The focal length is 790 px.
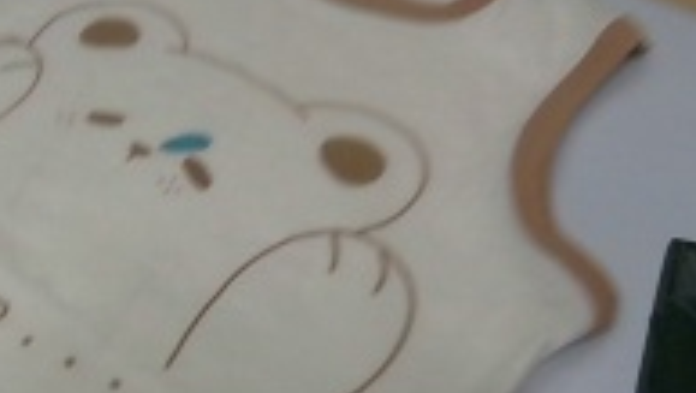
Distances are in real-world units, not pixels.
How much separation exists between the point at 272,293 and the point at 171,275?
0.094 ft

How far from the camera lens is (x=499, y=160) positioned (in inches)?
10.16

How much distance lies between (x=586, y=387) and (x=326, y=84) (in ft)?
0.439

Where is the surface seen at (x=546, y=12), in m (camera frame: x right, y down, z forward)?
(0.074, -0.070, 0.319)

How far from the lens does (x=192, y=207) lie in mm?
231

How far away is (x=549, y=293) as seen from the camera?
0.723ft

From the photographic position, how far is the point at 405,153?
25.7cm

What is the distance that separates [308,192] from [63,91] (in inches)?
3.83

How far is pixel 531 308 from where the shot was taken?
21.6 centimetres

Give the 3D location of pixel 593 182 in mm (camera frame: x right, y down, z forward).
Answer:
(74, -4, 256)

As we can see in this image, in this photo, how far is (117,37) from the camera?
0.953ft

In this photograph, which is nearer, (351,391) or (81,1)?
(351,391)

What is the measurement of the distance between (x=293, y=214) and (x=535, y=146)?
0.084 metres

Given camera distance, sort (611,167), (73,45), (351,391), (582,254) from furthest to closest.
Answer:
(73,45) → (611,167) → (582,254) → (351,391)

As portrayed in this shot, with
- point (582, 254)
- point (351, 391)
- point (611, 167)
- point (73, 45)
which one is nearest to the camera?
point (351, 391)

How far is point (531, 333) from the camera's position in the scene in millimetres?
211

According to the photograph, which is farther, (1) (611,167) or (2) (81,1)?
(2) (81,1)

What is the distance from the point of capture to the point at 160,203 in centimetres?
23.1

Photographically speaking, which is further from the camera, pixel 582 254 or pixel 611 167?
pixel 611 167

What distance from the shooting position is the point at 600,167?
261 millimetres

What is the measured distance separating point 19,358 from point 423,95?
0.161 metres

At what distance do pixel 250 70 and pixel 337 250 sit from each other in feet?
0.293

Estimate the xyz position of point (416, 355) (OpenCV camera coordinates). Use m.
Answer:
(0.017, 0.040, 0.202)
